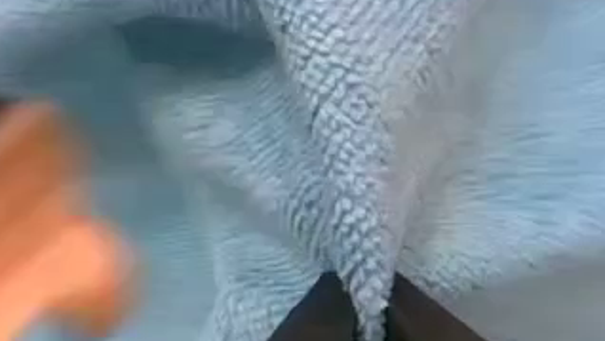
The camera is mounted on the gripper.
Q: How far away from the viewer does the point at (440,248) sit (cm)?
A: Roughly 15.1 centimetres from the viewpoint.
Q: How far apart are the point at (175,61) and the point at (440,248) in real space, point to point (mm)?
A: Straight line: 79 millimetres.
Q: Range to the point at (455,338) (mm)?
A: 77 millimetres or so.
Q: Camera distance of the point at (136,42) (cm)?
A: I'd estimate 15.3 centimetres.
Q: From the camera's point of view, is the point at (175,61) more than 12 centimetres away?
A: Yes.
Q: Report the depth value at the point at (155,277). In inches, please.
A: It's about 7.1 inches away.
